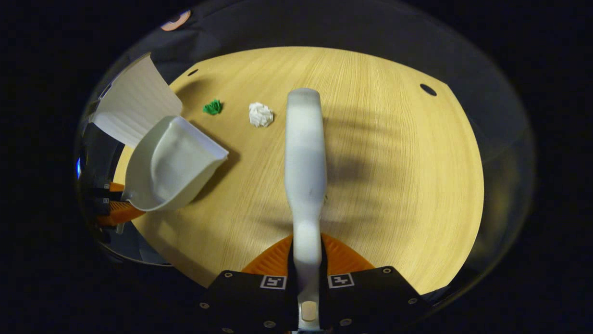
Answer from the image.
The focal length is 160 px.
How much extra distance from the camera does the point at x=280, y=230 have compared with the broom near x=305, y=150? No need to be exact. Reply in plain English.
I'd say 6cm.
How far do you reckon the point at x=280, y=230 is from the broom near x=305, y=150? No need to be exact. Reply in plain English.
12cm
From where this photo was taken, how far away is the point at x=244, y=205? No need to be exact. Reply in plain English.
19cm or so.
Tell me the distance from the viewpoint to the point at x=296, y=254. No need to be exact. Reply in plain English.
Around 10cm.
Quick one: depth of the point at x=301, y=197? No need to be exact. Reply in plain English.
It's roughly 11cm from the lens.
